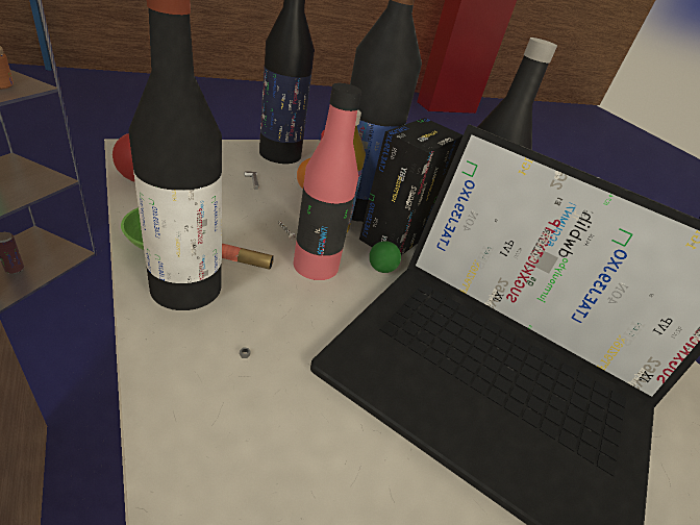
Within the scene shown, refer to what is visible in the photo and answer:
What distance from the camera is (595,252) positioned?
0.469m

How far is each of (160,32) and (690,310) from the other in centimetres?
54.6

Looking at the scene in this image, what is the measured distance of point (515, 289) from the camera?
1.723 ft

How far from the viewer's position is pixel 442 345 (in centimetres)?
49.2

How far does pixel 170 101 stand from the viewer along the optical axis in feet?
1.170

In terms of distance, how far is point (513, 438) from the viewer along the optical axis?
1.365 ft

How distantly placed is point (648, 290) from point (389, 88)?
14.91 inches

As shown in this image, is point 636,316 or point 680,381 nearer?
point 636,316

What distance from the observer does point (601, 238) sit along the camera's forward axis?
1.516ft

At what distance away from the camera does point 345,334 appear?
0.480 meters

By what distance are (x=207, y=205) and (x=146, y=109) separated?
0.095m

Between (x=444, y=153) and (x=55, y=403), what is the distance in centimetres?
118.5

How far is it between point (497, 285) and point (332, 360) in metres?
0.228

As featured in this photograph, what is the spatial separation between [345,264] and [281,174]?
244mm

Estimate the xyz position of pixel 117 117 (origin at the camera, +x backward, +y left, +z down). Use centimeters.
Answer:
(-247.0, 127.9, -79.9)

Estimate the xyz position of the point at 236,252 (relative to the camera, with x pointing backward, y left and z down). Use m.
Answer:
(-0.547, 0.139, -0.012)

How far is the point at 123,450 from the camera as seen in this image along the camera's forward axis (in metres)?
0.360

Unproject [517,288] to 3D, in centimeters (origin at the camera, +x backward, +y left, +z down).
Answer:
(-52.4, -20.2, 3.1)

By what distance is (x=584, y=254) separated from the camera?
1.558 feet
